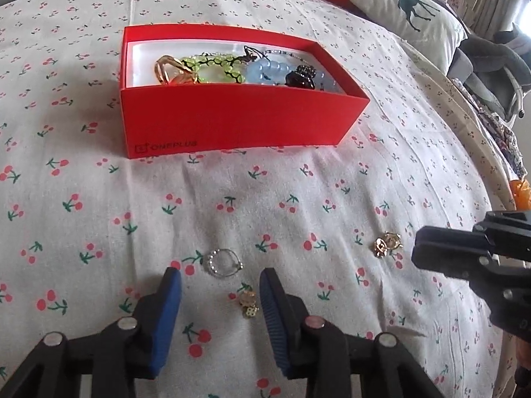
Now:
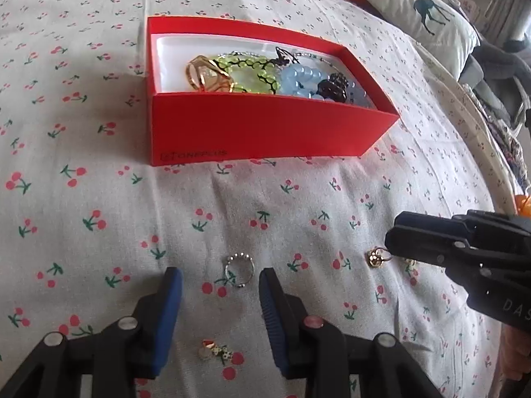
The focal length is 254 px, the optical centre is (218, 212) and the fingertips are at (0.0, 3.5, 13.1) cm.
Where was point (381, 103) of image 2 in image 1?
[351, 89]
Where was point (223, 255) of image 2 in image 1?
[190, 235]
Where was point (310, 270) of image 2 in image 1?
[280, 250]
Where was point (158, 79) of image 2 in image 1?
[131, 78]
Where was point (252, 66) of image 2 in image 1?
[220, 64]
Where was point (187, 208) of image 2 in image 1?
[158, 193]
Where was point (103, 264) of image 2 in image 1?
[77, 240]
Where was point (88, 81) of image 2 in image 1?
[75, 88]
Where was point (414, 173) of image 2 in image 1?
[395, 159]
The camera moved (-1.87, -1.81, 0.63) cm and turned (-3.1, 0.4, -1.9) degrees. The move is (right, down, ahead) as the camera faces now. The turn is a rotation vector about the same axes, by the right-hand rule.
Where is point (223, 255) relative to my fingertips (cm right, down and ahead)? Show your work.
In image 1: (190, 235)
Lens distortion: small
With the camera's turn undone = (190, 235) rotated by (3.1, -0.4, 1.9) degrees = (188, 220)
Parallax in x = 188 - 223 = -35 px
Pixels from centre = 188 - 218 = -30 px
Depth = (focal length × move right - pixels from centre × move ahead) / parallax = (254 × (-1.87) - (-30) × 0.63) / (-35) = (-474.98 - (-18.9)) / (-35) = -456.08 / (-35) = 13.0 cm
Right of the camera = (x - centre x) × depth / focal length = (223 - 218) × 13.0 / 254 = 0.3 cm
Down from the camera = (y - centre y) × depth / focal length = (255 - 212) × 13.0 / 254 = 2.2 cm
From the fingertips = (right, down, depth) - fingertips = (0.3, 2.2, 13.0) - (0.0, 3.5, 13.1) = (0.3, -1.3, -0.1) cm
Between the fingers? maybe
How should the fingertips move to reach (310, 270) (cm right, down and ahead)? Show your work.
In image 1: (280, 250)
Lens distortion: too large to triangulate
Depth by eye ≈ 13.6 cm
Right of the camera ≈ 5.3 cm
Down from the camera ≈ 3.3 cm
From the fingertips = (right, down, depth) - fingertips = (5.3, 3.3, 13.6) - (0.0, 3.5, 13.1) = (5.3, -0.2, 0.5) cm
Between the fingers? no
